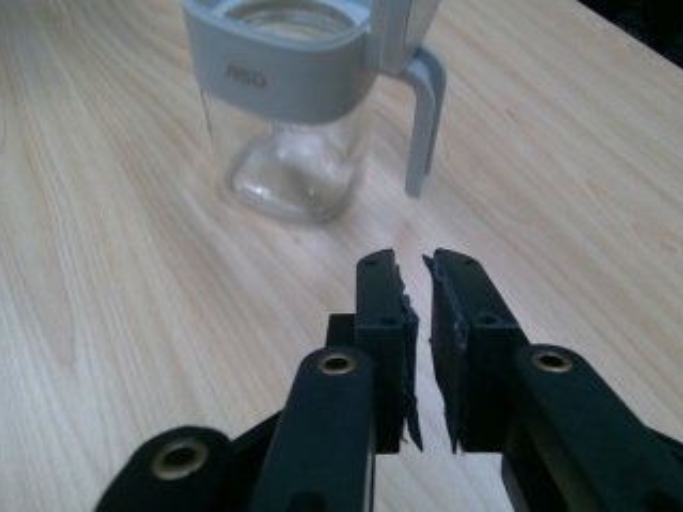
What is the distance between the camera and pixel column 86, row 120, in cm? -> 28.7 centimeters from the camera.
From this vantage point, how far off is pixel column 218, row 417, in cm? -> Maybe 19.3 centimeters.
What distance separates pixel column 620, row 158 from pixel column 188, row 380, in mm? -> Straight line: 297 millimeters.
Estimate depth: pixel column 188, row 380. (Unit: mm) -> Roughly 201 millimeters from the viewpoint.
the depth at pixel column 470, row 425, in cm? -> Pixel column 470, row 425 sits about 7.6 centimeters away.
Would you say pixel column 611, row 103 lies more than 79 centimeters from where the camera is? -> nope
